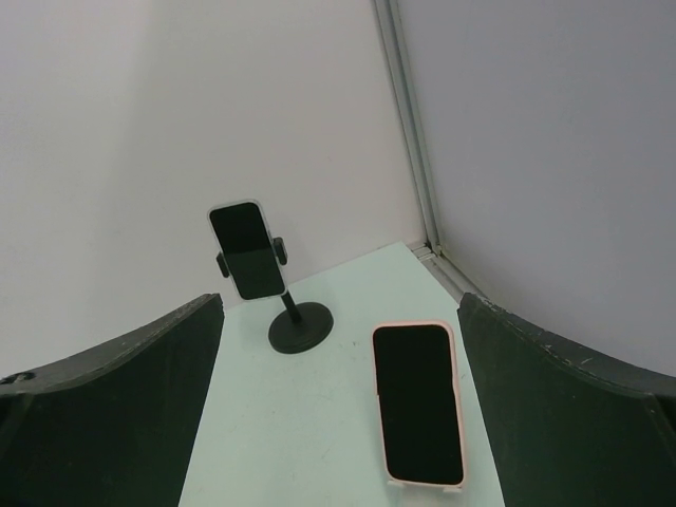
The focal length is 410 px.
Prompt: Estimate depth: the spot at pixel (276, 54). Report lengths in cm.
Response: about 64.2 cm

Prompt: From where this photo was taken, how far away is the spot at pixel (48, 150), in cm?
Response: about 62.2 cm

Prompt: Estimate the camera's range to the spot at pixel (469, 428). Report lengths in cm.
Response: about 45.8 cm

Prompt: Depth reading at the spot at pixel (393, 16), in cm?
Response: about 64.5 cm

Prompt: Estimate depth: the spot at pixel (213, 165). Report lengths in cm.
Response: about 69.1 cm

